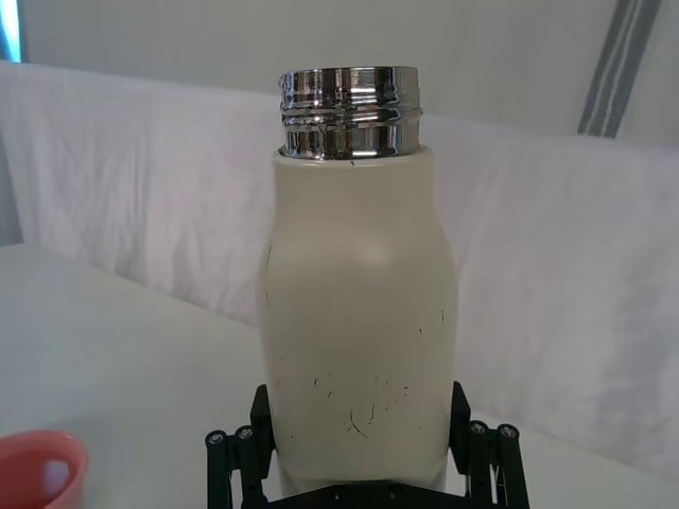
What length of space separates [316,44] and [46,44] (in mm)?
755

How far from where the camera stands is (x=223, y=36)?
824 millimetres

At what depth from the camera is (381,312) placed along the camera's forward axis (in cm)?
11.5

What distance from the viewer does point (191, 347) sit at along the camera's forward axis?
509mm

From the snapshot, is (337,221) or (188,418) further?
(188,418)

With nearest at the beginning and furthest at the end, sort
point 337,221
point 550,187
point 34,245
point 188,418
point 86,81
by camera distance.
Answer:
point 337,221 → point 188,418 → point 550,187 → point 86,81 → point 34,245

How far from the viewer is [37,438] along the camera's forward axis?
0.799ft

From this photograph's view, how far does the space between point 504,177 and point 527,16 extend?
13.16 inches

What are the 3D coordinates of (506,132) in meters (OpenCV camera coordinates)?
(0.180, -0.143, 0.459)

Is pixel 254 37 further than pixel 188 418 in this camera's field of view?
Yes

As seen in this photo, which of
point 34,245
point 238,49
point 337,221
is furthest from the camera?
point 238,49

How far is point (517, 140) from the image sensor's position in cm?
45.2

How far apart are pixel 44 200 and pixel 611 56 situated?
38.76 inches

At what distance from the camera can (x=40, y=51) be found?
104.4cm

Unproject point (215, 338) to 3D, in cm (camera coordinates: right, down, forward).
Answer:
(-16.3, 10.0, 53.6)

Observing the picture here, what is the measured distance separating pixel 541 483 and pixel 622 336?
0.615 feet

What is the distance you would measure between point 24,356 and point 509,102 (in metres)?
0.73

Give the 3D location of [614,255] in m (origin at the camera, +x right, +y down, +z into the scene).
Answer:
(0.286, -0.007, 0.436)

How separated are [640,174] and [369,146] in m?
0.42

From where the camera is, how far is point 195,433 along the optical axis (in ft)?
1.23

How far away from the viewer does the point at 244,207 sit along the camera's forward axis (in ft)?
2.01

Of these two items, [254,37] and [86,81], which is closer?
[86,81]

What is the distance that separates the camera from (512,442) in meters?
0.14
